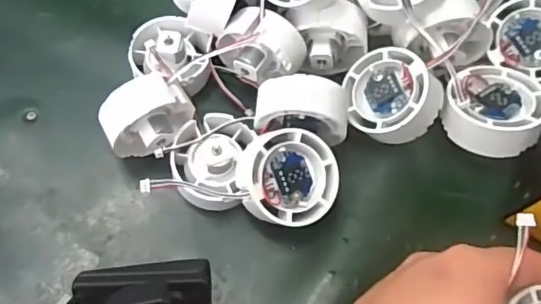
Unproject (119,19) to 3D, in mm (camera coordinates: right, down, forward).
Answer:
(-115, -100, 386)

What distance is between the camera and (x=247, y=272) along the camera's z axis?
0.32 metres

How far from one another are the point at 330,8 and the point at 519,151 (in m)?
0.14

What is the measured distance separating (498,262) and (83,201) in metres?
0.23

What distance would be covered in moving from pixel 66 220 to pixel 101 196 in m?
0.03

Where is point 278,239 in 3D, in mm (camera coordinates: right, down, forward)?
(3, 51, 323)

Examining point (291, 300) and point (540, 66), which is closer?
point (291, 300)

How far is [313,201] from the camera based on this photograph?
314 millimetres

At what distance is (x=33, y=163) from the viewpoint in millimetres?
328

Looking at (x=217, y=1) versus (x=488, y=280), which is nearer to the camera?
(x=488, y=280)

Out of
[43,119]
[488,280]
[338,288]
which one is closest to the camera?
[488,280]

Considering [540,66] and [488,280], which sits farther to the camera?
[540,66]

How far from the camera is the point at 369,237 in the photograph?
12.83 inches

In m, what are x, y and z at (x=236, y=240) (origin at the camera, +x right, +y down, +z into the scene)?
(-0.022, 0.052, 0.323)

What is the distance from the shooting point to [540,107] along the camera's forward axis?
33.0cm

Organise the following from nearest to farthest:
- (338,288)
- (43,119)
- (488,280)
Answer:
1. (488,280)
2. (338,288)
3. (43,119)

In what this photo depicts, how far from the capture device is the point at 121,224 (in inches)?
12.57

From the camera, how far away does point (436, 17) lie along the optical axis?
335 millimetres

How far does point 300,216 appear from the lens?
0.31m

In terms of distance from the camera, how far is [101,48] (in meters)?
0.38

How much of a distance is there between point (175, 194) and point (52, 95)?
0.12 m

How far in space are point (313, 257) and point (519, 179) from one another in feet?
0.43

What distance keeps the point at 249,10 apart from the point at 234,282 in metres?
0.16
